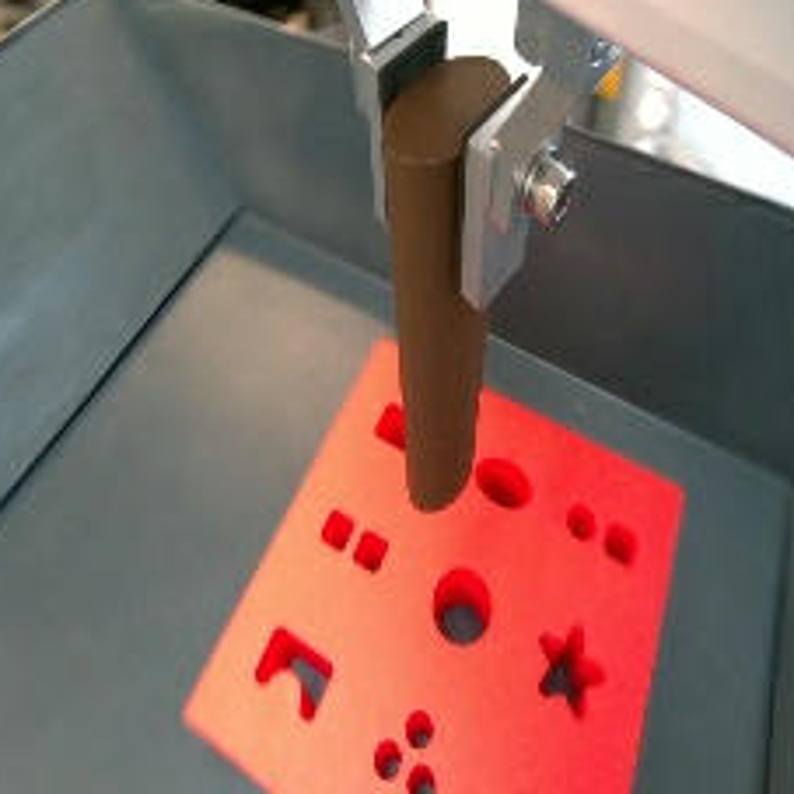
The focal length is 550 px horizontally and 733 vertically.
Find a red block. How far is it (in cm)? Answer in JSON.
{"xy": [501, 641], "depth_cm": 31.3}
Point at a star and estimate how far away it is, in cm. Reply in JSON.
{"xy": [571, 673], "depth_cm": 32.7}
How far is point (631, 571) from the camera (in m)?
0.329
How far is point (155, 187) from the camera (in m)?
0.511
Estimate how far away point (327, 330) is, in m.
0.490
